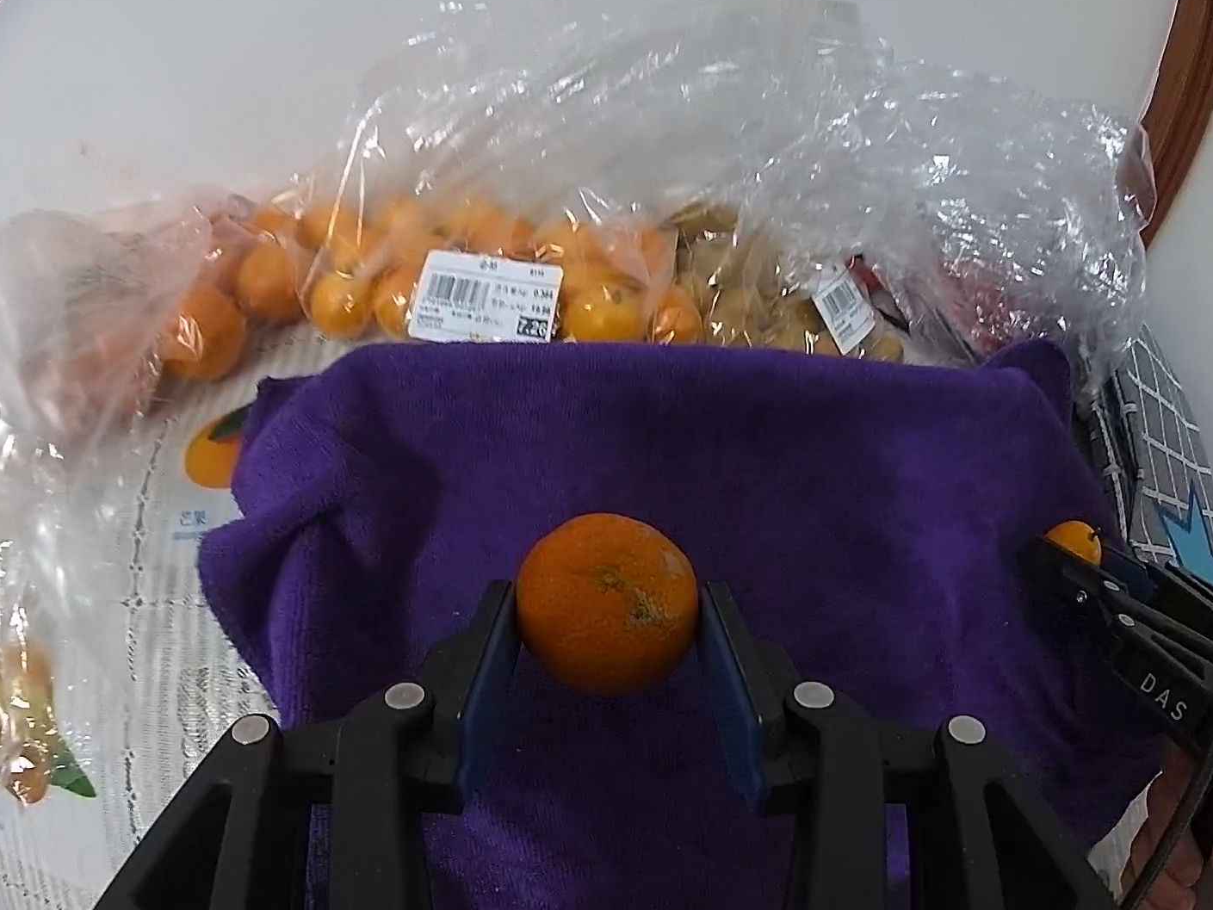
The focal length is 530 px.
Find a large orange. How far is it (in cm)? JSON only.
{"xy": [603, 591], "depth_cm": 10.3}
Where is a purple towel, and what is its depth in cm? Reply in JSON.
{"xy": [862, 502], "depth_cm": 19.1}
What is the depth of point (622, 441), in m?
0.181
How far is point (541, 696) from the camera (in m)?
0.135
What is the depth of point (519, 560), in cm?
15.8
